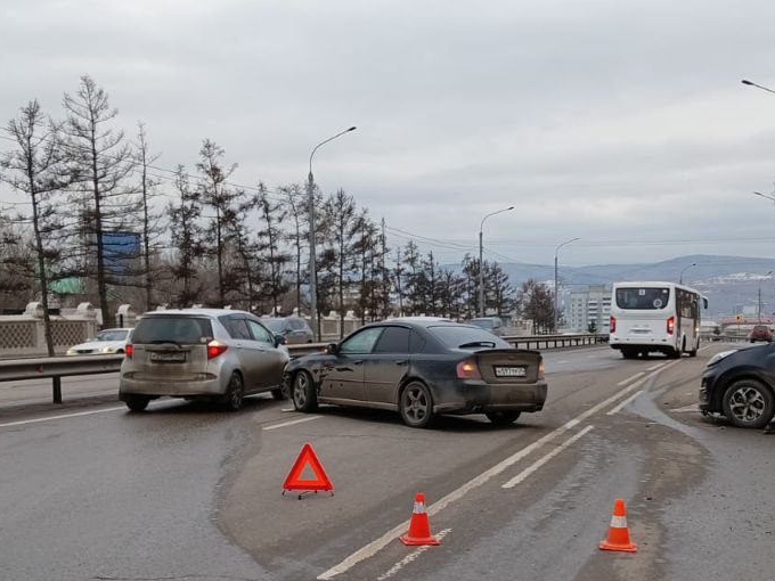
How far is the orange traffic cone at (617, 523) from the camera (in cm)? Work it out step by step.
Opposite edges: (617, 498), (617, 552)
True size ≈ 36.8 cm
Size in the image = 552 − 498 = 54 px
Focal length ≈ 1080 px
Distance from the camera = focal length × true size ÷ size in the image = 1080 × 36.8 ÷ 54 = 736.0 cm
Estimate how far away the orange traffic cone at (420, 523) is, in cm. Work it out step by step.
Opposite edges: (416, 494), (434, 546)
True size ≈ 38.4 cm
Size in the image = √((434 − 416)² + (546 − 494)²) = 55 px
Distance from the camera = focal length × true size ÷ size in the image = 1080 × 38.4 ÷ 55 = 754.0 cm
